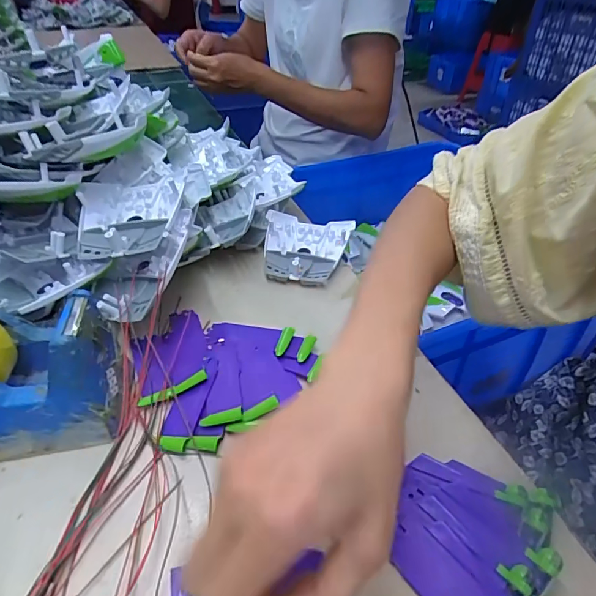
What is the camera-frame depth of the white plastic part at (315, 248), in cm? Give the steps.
Opposite edges: (266, 230), (355, 229)
Real span across the view: about 10.1 cm
Apparent span = sqrt((355 - 266)^2 + (230 - 229)^2) = 89 px
Focal length: about 430 px
Depth = focal length * real span / apparent span = 430 * 10.1 / 89 = 48.8 cm
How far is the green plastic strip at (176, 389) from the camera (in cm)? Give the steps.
Opposite edges: (138, 406), (207, 374)
Real span across the view: about 5.9 cm
Apparent span = sqrt((207 - 138)^2 + (406 - 374)^2) = 76 px
Depth = focal length * real span / apparent span = 430 * 5.9 / 76 = 33.4 cm
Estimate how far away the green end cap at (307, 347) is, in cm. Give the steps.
Opposite edges: (312, 335), (299, 363)
Real span across the view: about 2.6 cm
Apparent span = sqrt((312 - 299)^2 + (363 - 335)^2) = 31 px
Depth = focal length * real span / apparent span = 430 * 2.6 / 31 = 36.1 cm
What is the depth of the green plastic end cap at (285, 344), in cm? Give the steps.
Opposite edges: (291, 327), (277, 356)
Real span across the view: about 2.8 cm
Apparent span = sqrt((291 - 277)^2 + (356 - 327)^2) = 32 px
Depth = focal length * real span / apparent span = 430 * 2.8 / 32 = 37.6 cm
